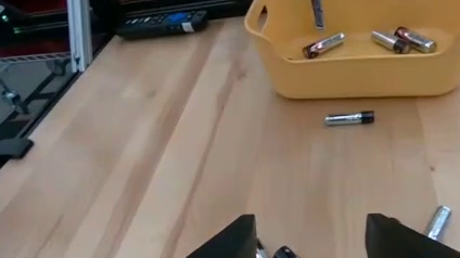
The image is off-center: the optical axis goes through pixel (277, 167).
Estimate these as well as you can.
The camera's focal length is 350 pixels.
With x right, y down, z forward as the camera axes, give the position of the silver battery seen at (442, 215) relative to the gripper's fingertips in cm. (9.7, 1.2, 12.2)
